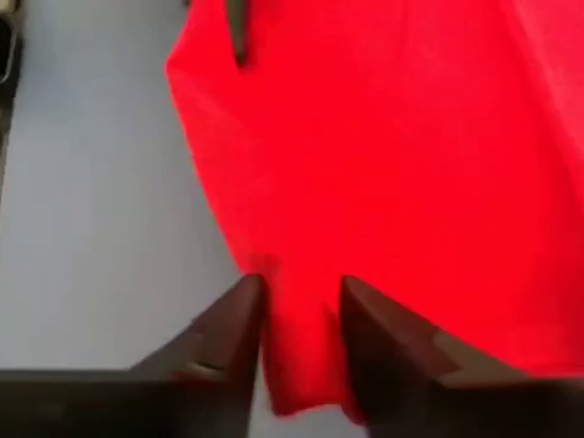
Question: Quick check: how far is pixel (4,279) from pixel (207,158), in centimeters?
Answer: 14.2cm

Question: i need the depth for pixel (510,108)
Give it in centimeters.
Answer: 15.5cm

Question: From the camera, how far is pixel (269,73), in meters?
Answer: 0.171m

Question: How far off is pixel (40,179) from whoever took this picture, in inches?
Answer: 8.0in

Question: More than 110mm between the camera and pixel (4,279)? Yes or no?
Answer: yes

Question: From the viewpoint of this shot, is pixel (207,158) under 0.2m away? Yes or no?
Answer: yes

